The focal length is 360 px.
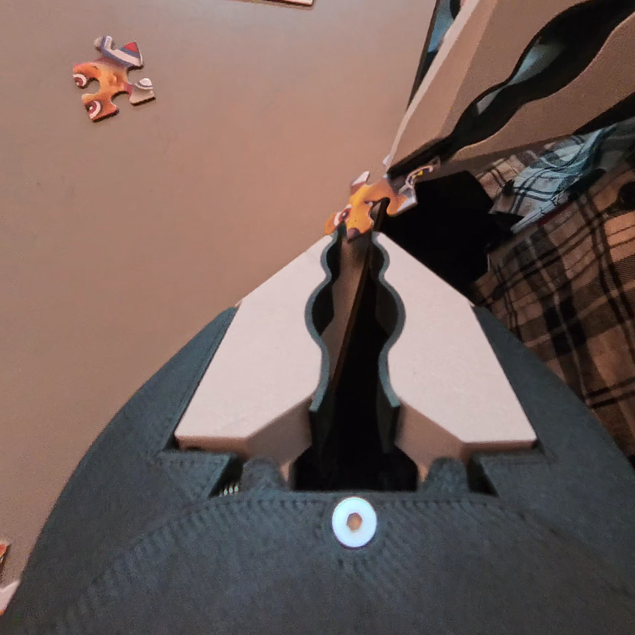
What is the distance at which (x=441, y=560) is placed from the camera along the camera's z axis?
1.89 inches

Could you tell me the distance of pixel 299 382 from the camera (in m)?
0.077

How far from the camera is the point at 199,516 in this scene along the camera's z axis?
0.183 feet

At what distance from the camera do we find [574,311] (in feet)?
0.662

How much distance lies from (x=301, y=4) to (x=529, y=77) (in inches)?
5.32

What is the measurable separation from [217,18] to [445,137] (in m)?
0.155

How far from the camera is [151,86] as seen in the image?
18.0 centimetres

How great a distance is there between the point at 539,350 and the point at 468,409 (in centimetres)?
20.2

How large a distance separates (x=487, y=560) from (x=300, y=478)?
0.345ft

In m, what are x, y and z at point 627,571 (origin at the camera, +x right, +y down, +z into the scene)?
(0.042, 0.033, 0.048)

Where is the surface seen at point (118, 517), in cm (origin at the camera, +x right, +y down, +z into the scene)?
(-2.9, 2.9, 6.1)

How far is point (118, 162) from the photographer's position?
0.578 feet

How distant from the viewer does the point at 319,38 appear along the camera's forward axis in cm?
17.0

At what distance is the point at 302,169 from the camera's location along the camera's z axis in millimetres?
162

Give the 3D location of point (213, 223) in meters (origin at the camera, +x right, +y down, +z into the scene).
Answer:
(-0.046, -0.045, 0.164)

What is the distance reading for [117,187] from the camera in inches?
6.85

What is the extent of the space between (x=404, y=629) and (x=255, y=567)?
0.019 meters

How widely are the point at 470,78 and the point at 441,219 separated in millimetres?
117
